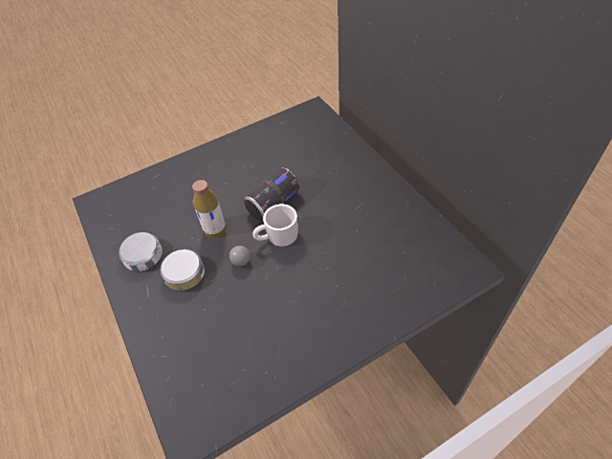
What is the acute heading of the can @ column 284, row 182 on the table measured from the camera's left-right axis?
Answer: 48 degrees.
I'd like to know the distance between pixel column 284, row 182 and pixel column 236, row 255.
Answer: 21 cm.
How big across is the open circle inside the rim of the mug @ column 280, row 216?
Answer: 6 cm.
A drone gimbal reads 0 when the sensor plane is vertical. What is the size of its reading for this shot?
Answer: 52 degrees.
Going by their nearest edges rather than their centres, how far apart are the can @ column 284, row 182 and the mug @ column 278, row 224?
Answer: 1 cm.
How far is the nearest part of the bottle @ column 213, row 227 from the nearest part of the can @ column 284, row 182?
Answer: 6 cm.
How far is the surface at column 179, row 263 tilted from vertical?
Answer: 90 degrees.
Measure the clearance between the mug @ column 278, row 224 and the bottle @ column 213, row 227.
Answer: 8 cm.
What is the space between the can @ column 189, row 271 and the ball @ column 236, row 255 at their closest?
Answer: 6 cm.
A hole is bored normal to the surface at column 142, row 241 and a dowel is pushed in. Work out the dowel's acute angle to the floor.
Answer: 90 degrees.
